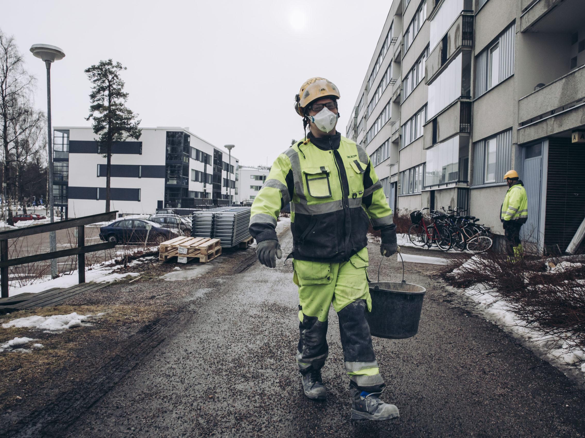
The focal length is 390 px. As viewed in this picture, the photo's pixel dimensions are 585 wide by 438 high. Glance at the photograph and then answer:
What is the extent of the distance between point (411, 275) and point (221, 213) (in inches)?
261

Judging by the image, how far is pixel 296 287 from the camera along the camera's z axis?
22.4ft

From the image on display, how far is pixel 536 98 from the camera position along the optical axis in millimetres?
9690

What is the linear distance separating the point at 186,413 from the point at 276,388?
0.66m

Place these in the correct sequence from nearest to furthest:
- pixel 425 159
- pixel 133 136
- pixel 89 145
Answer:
pixel 425 159 → pixel 133 136 → pixel 89 145

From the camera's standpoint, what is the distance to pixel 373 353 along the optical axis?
7.86ft

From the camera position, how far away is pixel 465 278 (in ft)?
21.3

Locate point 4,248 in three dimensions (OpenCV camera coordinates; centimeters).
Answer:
(-441, 46, 612)

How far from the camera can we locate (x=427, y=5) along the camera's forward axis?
20871mm

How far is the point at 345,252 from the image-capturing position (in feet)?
8.29

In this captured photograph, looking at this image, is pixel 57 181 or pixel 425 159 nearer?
pixel 425 159

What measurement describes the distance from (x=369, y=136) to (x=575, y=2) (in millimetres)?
37645

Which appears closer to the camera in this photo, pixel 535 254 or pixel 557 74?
pixel 535 254

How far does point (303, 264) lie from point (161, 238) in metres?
12.1

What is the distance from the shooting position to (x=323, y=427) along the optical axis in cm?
234

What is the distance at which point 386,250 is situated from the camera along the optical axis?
3.01 metres

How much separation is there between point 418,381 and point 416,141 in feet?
72.1

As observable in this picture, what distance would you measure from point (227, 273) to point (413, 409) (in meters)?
6.27

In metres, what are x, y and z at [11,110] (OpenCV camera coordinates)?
(-23.04, -8.93, 32.76)

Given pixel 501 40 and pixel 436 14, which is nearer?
pixel 501 40

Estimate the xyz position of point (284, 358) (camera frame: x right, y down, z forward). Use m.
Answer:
(-0.07, 1.24, 3.46)

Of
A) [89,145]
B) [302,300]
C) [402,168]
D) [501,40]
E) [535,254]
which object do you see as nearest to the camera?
[302,300]

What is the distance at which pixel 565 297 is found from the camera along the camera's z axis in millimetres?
3866
